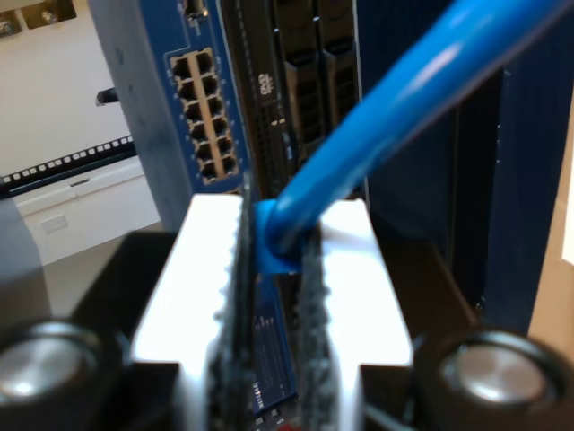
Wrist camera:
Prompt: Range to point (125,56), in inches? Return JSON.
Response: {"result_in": 15.5}

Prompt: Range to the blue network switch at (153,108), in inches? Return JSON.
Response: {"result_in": 14.6}

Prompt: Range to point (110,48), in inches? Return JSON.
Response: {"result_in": 17.5}

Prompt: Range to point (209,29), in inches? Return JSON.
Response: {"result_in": 12.6}

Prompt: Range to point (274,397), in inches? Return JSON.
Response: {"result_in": 19.5}

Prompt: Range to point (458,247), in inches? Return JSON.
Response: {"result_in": 20.4}

